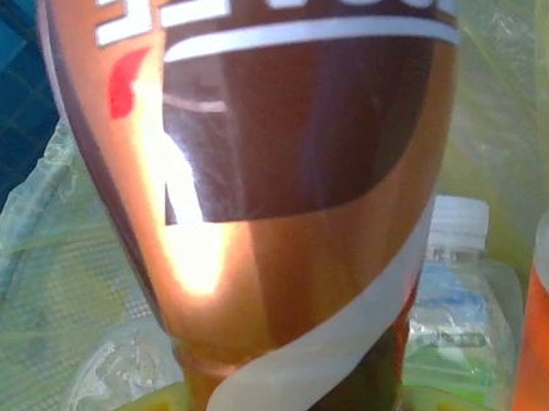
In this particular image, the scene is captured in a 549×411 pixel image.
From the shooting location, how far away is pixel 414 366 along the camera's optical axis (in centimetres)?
17.1

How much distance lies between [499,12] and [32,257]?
20.8cm

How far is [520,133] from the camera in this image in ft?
0.77

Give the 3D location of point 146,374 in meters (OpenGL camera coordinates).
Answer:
(-0.045, -0.060, -0.179)

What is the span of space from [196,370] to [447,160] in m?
0.23

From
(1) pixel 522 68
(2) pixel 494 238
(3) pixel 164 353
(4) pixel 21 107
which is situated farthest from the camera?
(4) pixel 21 107

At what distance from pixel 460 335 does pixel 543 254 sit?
0.06 metres

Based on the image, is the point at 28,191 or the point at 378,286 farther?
the point at 28,191

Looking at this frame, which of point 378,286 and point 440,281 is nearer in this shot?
point 378,286

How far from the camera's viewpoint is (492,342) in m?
0.17

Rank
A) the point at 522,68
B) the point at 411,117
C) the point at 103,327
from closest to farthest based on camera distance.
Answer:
the point at 411,117, the point at 522,68, the point at 103,327

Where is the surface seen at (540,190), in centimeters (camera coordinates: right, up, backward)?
(13.7, 0.8, -25.2)

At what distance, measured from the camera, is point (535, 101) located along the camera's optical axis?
0.692 feet

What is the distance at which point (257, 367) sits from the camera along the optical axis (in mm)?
61

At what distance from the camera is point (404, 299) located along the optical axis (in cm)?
6.3

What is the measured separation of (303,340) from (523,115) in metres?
0.20

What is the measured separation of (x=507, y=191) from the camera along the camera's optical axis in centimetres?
26.6

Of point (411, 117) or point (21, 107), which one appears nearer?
point (411, 117)

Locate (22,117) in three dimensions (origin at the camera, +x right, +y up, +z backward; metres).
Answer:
(-0.240, 0.083, -0.494)

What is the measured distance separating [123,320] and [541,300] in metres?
0.18

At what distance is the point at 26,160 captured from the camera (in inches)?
20.00

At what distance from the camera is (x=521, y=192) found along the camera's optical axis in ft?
0.86

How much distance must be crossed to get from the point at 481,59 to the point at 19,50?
0.42 metres
